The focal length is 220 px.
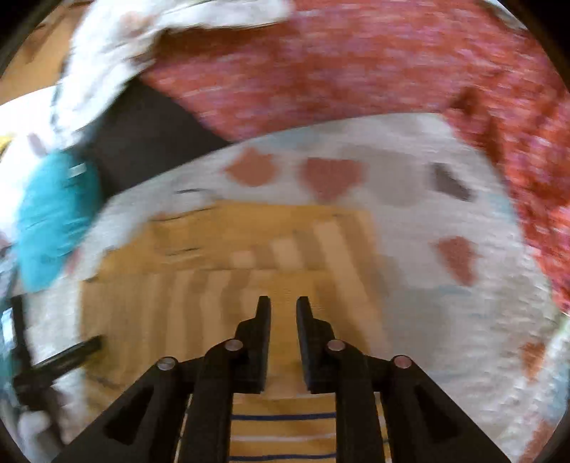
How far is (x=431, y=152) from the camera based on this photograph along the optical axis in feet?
0.837

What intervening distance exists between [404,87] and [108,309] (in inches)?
22.94

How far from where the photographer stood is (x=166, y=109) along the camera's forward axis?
30.0cm

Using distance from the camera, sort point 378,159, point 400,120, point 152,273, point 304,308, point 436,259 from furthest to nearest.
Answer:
point 400,120
point 378,159
point 152,273
point 436,259
point 304,308

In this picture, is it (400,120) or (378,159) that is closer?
(378,159)

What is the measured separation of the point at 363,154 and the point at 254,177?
15.9 centimetres

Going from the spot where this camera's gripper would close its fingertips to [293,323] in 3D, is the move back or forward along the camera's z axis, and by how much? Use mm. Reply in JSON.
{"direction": "forward", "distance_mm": 38}

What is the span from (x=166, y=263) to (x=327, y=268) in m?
0.185

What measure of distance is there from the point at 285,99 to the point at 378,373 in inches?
15.08

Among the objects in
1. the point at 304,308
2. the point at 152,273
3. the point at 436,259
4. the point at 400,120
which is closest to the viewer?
the point at 304,308

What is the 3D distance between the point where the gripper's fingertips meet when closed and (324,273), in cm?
6.7

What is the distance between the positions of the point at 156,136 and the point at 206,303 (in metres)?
0.351

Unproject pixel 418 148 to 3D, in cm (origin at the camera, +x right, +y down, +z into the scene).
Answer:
(21.0, -14.8, 26.3)

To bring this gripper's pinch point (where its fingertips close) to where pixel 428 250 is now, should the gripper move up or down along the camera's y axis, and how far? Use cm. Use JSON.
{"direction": "up", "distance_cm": 3.1}

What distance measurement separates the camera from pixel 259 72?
0.265 m

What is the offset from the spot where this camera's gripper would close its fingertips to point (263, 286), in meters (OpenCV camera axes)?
(-0.017, 0.001, 0.065)

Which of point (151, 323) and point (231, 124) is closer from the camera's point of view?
point (151, 323)

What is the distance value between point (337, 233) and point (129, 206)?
1.323 feet

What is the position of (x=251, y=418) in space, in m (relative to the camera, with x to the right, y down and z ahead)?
(-0.024, 0.141, 0.136)

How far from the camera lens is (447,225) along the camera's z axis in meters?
0.197

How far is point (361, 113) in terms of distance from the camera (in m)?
0.324

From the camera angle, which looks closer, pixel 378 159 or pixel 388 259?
pixel 388 259

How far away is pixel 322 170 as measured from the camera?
0.903ft

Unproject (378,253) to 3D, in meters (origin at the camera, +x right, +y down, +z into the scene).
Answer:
(0.097, 0.008, 0.203)

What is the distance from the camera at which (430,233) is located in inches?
7.84

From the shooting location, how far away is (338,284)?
176 mm

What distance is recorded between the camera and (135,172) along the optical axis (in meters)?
0.392
